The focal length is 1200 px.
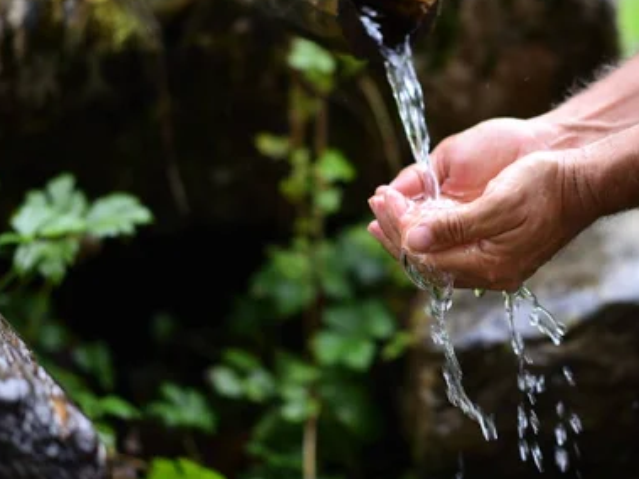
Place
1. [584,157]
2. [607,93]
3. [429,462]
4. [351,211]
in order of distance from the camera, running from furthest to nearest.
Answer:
[351,211] > [429,462] > [607,93] > [584,157]

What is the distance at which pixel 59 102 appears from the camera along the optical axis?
3063 millimetres

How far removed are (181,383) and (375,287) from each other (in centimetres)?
66

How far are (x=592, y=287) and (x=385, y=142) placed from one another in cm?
80

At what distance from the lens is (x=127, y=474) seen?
8.73 ft

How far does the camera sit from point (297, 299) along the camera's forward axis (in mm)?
3345

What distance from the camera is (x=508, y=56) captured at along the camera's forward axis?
340 cm

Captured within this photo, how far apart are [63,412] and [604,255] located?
182 centimetres

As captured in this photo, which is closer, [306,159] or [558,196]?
[558,196]

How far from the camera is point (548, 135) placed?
237 centimetres

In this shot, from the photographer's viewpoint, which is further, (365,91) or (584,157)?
(365,91)

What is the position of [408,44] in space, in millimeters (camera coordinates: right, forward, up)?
(179, 2383, 390)

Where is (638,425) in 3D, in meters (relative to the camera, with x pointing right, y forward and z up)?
(0.77, 2.87, -0.45)

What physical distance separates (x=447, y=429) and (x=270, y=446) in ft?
1.95

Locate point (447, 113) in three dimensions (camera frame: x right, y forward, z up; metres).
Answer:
(0.36, 3.39, 0.36)

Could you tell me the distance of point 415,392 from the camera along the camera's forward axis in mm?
3006

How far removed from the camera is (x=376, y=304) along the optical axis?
3299mm

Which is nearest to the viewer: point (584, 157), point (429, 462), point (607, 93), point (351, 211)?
point (584, 157)

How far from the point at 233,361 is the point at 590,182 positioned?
164 cm

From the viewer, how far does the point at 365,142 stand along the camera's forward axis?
136 inches

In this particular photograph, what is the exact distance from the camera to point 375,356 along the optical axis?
134 inches

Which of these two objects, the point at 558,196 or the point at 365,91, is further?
the point at 365,91

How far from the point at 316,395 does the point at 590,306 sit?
0.81 meters
